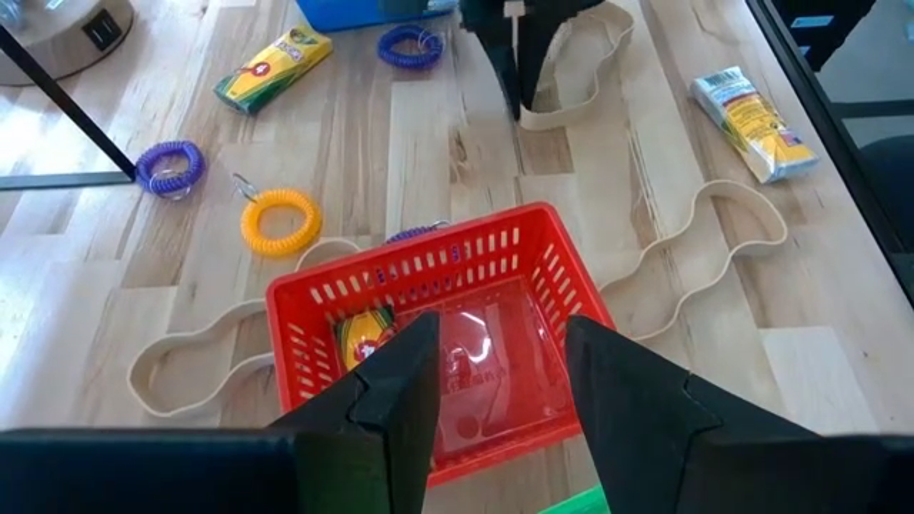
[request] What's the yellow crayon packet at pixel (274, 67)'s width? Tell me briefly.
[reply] Something like 3.5cm.
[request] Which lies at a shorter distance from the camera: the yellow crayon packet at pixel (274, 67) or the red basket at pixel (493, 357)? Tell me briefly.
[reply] It looks like the red basket is nearer.
